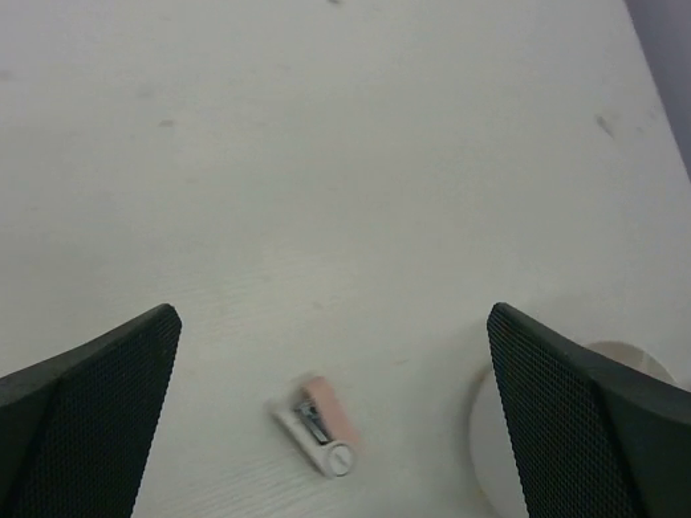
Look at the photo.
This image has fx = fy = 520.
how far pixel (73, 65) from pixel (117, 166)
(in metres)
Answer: 0.081
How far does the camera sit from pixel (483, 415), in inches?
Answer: 14.8
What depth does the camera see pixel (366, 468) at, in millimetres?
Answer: 376
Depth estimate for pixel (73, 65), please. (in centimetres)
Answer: 37.0
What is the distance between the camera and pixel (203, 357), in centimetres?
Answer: 35.6
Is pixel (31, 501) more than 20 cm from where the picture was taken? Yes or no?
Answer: no
